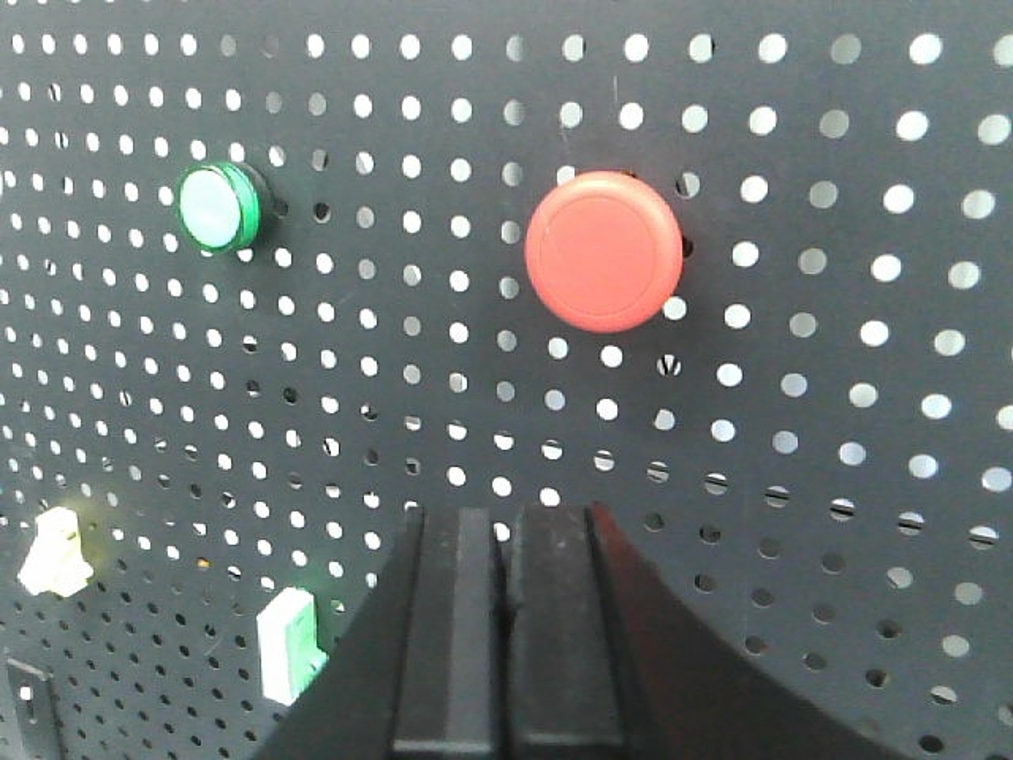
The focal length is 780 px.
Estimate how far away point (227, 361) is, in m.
0.280
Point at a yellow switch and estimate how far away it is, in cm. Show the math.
Position in the image: (54, 569)
Edges: (38, 516), (62, 596)
Apparent span = sqrt((62 - 38)**2 + (596 - 516)**2) = 84 px
True span ~ 3.6 cm
Distance = focal length * true span / apparent span = 780 * 3.6 / 84 = 33.4 cm
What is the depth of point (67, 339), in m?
0.313
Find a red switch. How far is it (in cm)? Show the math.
Position in the image: (603, 249)
Edges: (604, 171), (604, 331)
Apparent span = 331 - 171 = 160 px
True span ~ 3.9 cm
Distance = focal length * true span / apparent span = 780 * 3.9 / 160 = 19.0 cm
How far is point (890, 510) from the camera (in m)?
0.202
